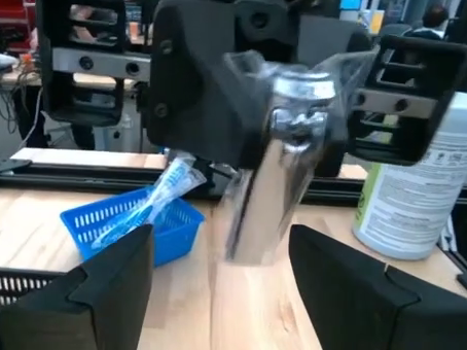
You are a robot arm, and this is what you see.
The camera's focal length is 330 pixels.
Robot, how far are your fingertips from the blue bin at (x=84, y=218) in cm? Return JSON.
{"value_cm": 36.7}
